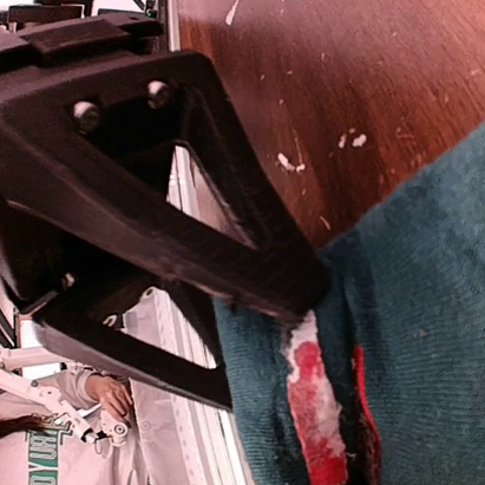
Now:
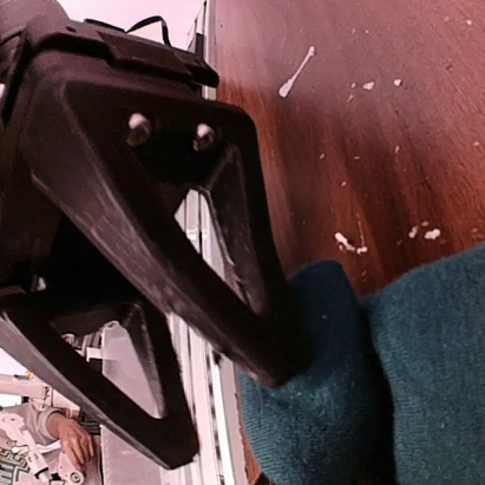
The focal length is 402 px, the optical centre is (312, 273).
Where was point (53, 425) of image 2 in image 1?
[91, 386]
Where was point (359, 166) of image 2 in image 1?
[292, 81]
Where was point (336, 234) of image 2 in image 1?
[279, 155]
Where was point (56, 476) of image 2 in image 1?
[101, 434]
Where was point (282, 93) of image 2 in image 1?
[228, 21]
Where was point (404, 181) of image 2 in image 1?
[330, 88]
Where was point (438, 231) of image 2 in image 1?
[364, 137]
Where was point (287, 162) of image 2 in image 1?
[236, 89]
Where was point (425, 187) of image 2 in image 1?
[349, 90]
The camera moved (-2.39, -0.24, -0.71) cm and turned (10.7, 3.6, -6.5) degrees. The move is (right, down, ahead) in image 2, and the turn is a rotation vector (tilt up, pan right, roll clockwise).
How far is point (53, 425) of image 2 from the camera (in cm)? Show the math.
Same point in image 1: (91, 386)
Lens distortion: too large to triangulate
Estimated depth: about 80.8 cm
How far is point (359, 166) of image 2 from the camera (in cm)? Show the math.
Same point in image 1: (292, 81)
Lens distortion: too large to triangulate
Estimated depth: about 13.1 cm
